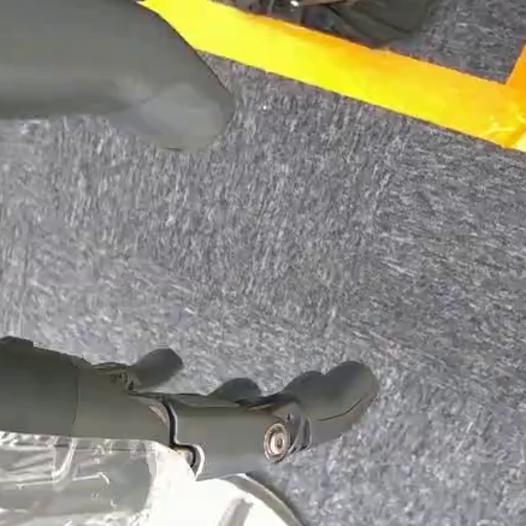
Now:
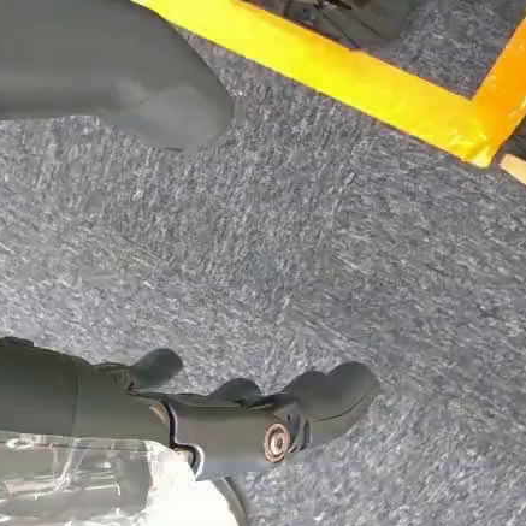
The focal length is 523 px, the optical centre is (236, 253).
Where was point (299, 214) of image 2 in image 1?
[337, 222]
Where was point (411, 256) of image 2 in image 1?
[459, 253]
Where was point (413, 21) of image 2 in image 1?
[434, 12]
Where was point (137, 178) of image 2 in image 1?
[169, 204]
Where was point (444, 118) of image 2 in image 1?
[478, 106]
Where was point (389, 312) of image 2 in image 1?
[443, 314]
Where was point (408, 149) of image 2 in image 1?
[444, 143]
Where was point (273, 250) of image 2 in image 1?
[314, 262]
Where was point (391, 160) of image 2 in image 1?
[427, 156]
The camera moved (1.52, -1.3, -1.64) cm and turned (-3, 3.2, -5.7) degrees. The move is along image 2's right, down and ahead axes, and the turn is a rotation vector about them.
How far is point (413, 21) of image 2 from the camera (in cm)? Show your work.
Match in image 1: (434, 12)
Lens distortion: small
With the camera's turn undone = (434, 12) rotated by (3, -3.2, 5.7) degrees = (430, 3)
Parallax in y = 3 − 21 = -18 px
Pixels from centre = 3 − 253 = -250 px
Depth = (focal length × move down − pixels from centre × move ahead) ÷ parallax = (523 × (-1.3) − (-250) × (-1.64)) ÷ (-18) = (-679.9 − 410) ÷ (-18) = -1089.9 ÷ (-18) = 60.6 cm
